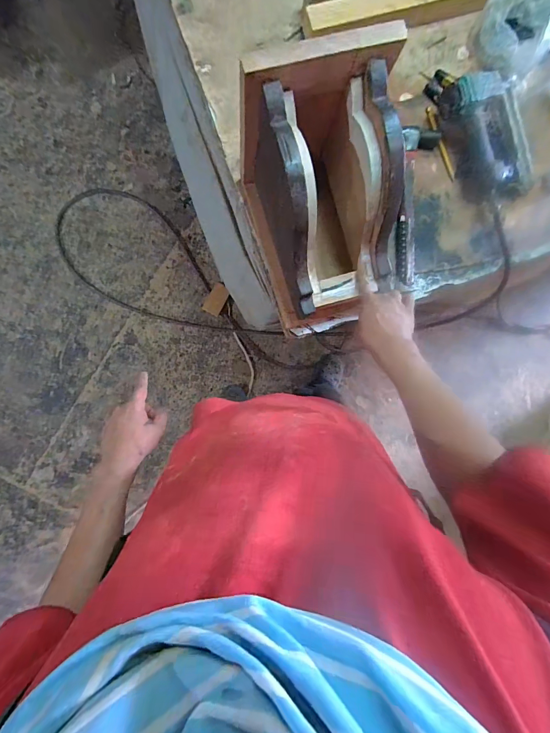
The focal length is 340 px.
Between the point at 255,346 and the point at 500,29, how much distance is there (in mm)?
1070

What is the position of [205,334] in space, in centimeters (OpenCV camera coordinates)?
(-28.3, -13.1, 140.3)

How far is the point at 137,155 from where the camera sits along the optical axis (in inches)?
53.39

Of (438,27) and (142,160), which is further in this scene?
(142,160)

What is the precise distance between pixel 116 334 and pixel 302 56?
120.7 centimetres

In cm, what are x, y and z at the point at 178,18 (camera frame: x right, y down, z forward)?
(-18.2, -65.2, 64.3)

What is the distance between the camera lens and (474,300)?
4.652 ft

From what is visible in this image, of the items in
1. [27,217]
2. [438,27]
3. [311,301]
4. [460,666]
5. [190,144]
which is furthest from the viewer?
[27,217]

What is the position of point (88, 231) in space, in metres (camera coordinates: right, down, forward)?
(-0.730, -0.531, 1.343)

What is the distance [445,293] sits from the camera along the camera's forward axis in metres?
1.435

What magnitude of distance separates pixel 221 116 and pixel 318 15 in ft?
0.813

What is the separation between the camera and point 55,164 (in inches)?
52.40

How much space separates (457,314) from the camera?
1.460 metres

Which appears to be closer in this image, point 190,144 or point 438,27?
point 438,27

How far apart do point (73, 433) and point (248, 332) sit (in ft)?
2.608

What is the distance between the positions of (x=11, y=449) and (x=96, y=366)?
450 millimetres

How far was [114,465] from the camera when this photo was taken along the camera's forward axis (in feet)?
1.565

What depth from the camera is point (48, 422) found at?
1.325 meters

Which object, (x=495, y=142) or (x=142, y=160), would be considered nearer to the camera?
(x=495, y=142)

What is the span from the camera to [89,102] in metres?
1.350

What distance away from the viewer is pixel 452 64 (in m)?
0.704

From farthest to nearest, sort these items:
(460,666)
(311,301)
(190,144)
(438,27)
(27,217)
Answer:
(27,217) > (190,144) > (438,27) > (311,301) > (460,666)

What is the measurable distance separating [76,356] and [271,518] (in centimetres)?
135.7
